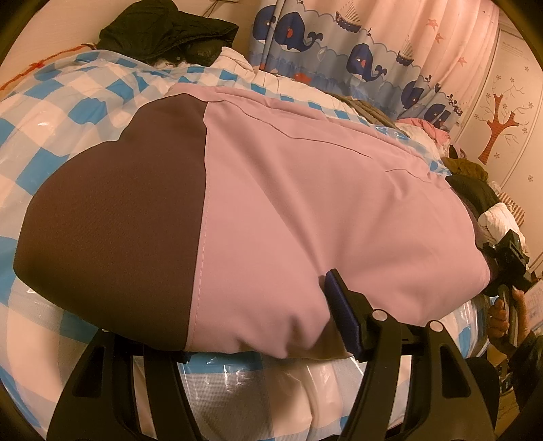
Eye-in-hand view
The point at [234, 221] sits 0.088 m from the camera.
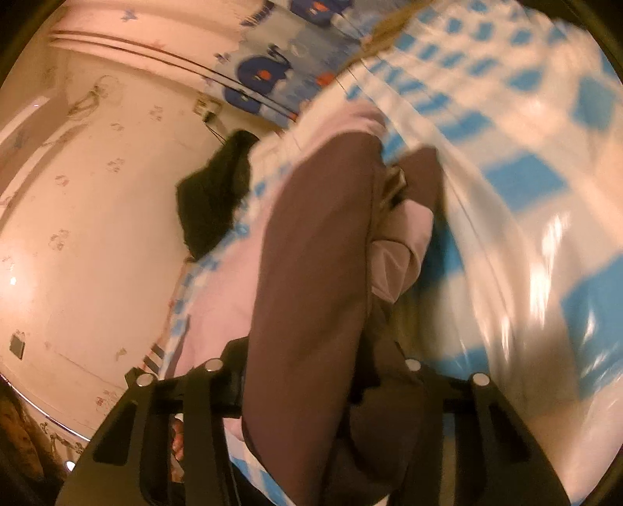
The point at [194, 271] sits 0.838 m from the camera.
